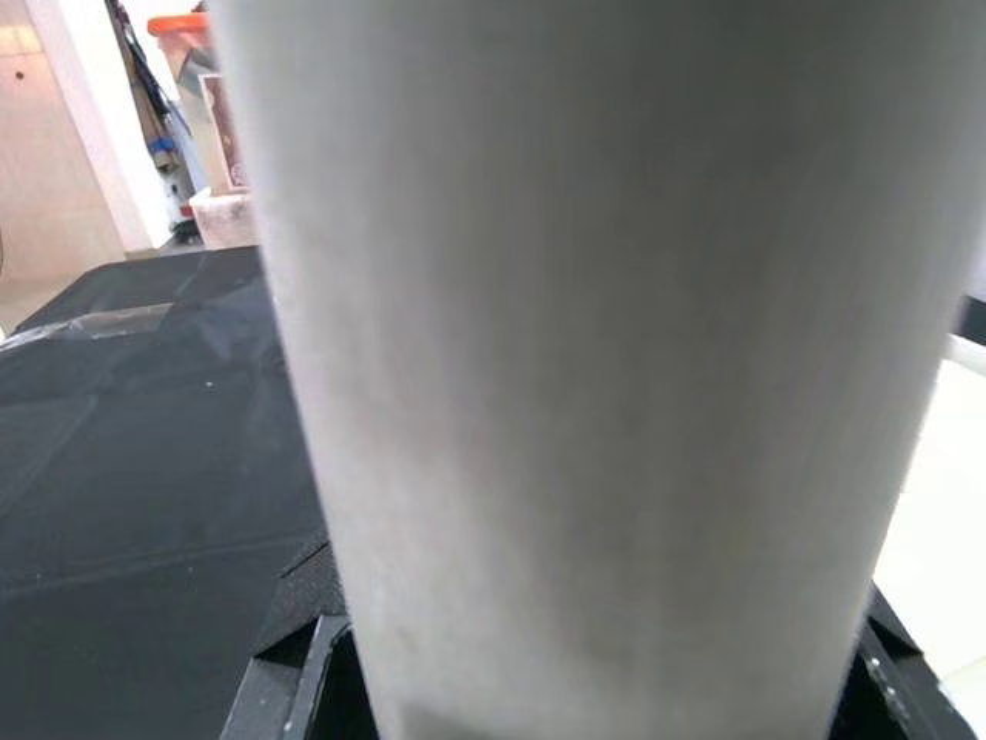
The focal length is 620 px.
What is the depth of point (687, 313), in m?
0.041
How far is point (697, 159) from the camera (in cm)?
3.7
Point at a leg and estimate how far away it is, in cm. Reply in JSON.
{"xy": [618, 355], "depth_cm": 4.2}
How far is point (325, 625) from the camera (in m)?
0.064
